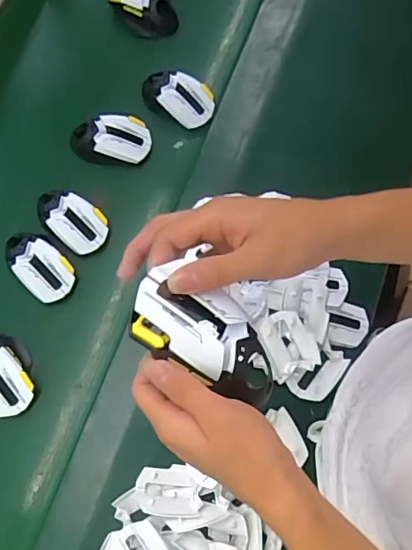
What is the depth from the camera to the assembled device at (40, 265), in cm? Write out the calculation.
Edges: (10, 237), (69, 296)
True size across the line of sight ≈ 11.3 cm
Size in the image = √((69 - 10)² + (296 - 237)²) = 83 px
Focal length ≈ 490 px
Distance = focal length · true size / size in the image = 490 · 11.3 / 83 = 66.7 cm
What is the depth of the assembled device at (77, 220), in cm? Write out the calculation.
Edges: (44, 193), (103, 246)
True size across the line of sight ≈ 11.1 cm
Size in the image = √((103 - 44)² + (246 - 193)²) = 79 px
Distance = focal length · true size / size in the image = 490 · 11.1 / 79 = 68.8 cm
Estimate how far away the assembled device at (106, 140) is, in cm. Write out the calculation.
Edges: (70, 136), (152, 143)
True size across the line of sight ≈ 12.0 cm
Size in the image = √((152 - 70)² + (143 - 136)²) = 82 px
Distance = focal length · true size / size in the image = 490 · 12.0 / 82 = 71.7 cm
